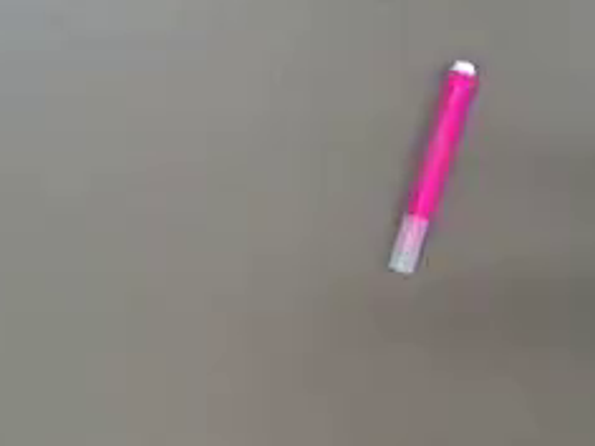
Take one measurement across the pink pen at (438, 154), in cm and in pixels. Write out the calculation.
Physical size ≈ 13.4 cm
Opposite edges: (401, 273), (467, 62)
Apparent size = √((467 − 401)² + (273 − 62)²) = 221 px
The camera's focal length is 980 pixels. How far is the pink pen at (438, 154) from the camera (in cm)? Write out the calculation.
Distance = focal length × physical size ÷ apparent size = 980 × 13.4 ÷ 221 = 59.4 cm
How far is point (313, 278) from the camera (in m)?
0.61
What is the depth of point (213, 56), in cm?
59.5
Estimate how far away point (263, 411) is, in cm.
63.1
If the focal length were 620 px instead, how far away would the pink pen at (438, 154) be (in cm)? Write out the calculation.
Distance = focal length × physical size ÷ apparent size = 620 × 13.4 ÷ 221 = 37.6 cm
